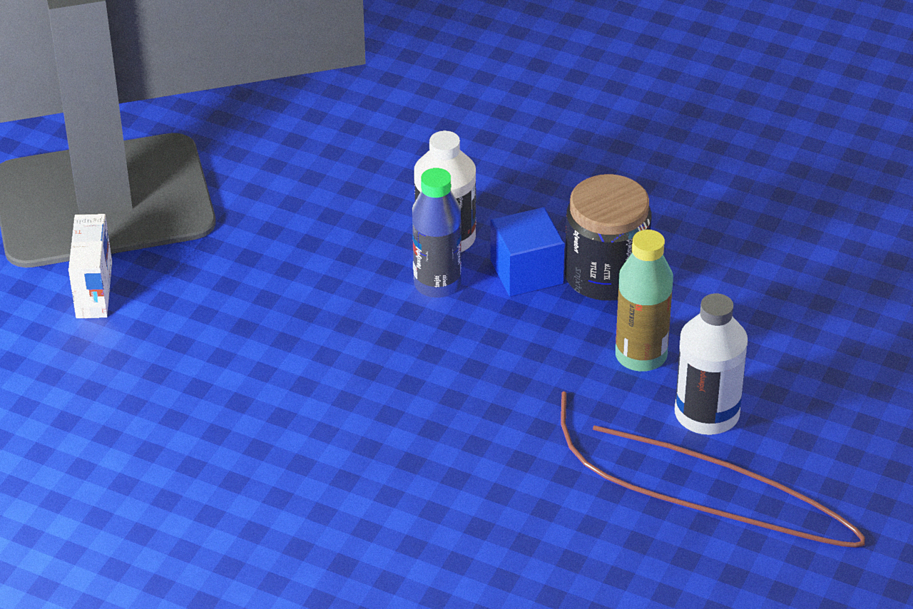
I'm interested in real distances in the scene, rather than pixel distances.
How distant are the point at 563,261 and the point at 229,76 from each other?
39.3 cm

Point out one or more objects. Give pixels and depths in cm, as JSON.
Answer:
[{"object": "block", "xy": [527, 251], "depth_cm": 246.1}, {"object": "bottle", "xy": [644, 304], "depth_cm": 235.7}]

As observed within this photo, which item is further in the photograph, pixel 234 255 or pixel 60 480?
pixel 234 255

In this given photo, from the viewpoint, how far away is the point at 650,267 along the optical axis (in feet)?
7.67

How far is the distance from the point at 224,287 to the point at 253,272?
0.118 feet

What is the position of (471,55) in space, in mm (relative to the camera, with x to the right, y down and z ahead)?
(17, -281, 2783)

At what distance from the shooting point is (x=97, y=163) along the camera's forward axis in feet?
8.30

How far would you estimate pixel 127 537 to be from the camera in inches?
89.26

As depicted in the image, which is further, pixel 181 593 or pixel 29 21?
pixel 29 21

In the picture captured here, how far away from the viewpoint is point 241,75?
2.53 m

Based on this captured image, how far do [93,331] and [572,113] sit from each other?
1.958ft

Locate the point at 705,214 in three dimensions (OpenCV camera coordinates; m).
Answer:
(0.262, -0.095, 2.586)

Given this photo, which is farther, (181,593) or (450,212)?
(450,212)

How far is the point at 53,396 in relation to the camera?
2.40 m

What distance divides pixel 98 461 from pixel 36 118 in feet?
1.73

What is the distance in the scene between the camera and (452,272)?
8.137ft

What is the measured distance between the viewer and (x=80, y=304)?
8.085 feet

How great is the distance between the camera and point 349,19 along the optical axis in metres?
2.52
